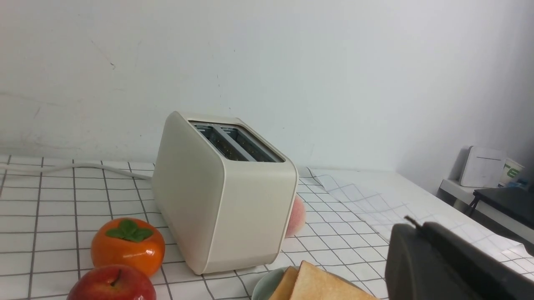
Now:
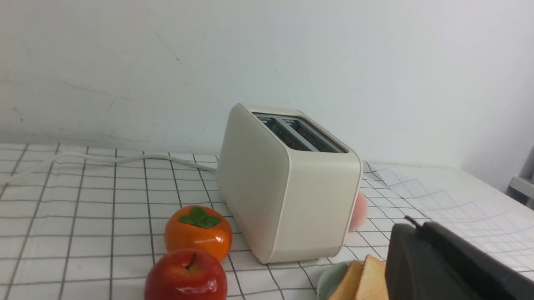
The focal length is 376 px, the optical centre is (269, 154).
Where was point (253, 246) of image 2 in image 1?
[187, 257]
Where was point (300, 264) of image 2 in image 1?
[237, 273]
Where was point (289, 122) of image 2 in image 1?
[228, 131]
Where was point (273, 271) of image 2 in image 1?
[208, 282]
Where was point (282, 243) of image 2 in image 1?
[216, 253]
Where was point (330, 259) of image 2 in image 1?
[267, 266]
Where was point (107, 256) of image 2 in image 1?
[26, 273]
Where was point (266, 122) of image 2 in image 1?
[203, 131]
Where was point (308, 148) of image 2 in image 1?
[245, 158]
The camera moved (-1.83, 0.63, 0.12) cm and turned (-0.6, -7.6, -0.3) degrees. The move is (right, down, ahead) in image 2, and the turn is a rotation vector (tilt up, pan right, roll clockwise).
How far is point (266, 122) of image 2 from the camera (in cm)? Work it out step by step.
Match in image 1: (203, 131)
Lens distortion: small
Without the rotation = (203, 131) rotated by (0.6, 7.6, 0.3) degrees = (254, 127)
Disparity in x = 254 - 266 = -12 px
Pixels from centre = 254 - 269 = -15 px
Depth = (focal length * move right - pixels from centre * move ahead) / disparity = (376 * (-1.83) - (-15) * 0.12) / (-12) = (-688.08 - (-1.8)) / (-12) = -686.28 / (-12) = 57.2 cm
